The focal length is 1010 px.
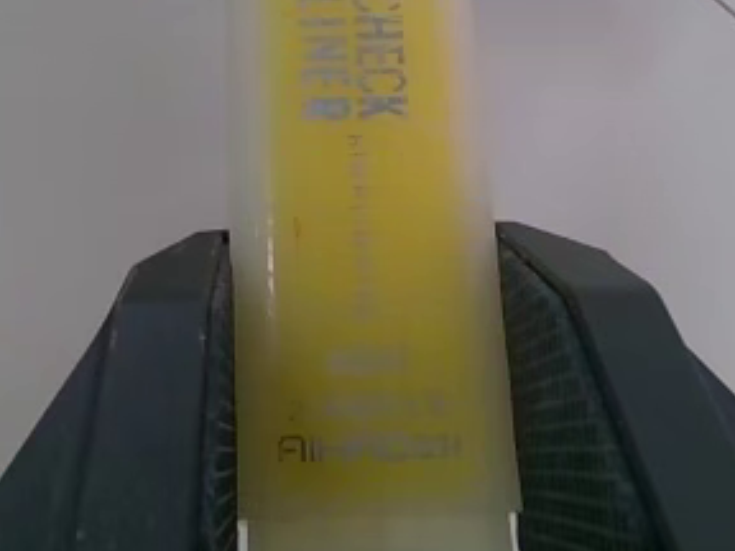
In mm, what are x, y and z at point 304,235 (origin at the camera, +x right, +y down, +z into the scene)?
(-6, -4, 89)

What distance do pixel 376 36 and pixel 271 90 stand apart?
0.45 inches

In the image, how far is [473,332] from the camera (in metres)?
0.089

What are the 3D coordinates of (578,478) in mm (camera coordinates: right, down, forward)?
(14, 14, 71)

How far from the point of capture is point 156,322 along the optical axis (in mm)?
74

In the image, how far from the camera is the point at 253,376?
8.6cm

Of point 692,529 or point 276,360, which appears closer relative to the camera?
point 692,529

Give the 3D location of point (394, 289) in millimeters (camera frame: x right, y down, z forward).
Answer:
(2, 1, 89)

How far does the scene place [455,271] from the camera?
0.090m

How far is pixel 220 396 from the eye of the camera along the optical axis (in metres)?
0.074

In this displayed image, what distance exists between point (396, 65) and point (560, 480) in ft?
0.134

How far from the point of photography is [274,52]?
9.4 centimetres

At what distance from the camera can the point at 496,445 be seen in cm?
8.6

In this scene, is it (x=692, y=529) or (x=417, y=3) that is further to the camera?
(x=417, y=3)

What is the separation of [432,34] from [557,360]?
3.6 centimetres

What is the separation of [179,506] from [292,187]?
1.42 inches

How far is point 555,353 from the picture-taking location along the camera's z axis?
7.6 centimetres

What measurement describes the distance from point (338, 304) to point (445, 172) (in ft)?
0.052

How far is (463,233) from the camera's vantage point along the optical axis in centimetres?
9.1
